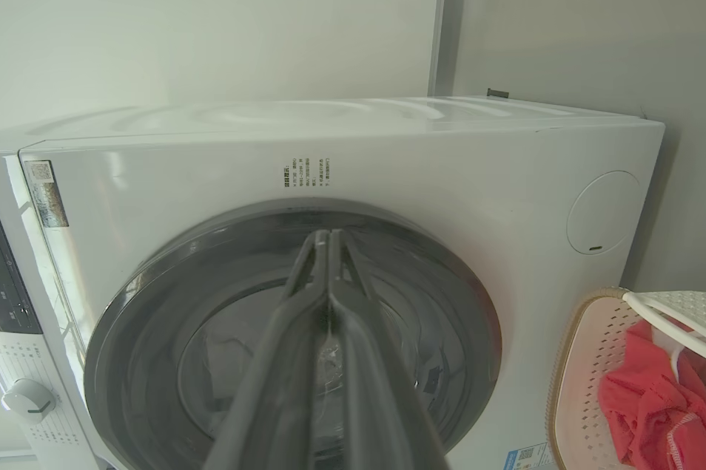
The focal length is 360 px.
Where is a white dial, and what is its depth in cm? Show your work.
Location: (27, 398)
Opposite edges: (12, 386), (44, 416)
Size in pixels = sqrt((44 - 12)^2 + (416 - 386)^2) = 44 px
Physical size: about 5.5 cm
Depth = focal length * physical size / size in pixels = 360 * 5.5 / 44 = 45.0 cm
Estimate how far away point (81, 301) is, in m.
0.40
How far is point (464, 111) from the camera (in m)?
0.51
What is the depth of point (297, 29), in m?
0.82
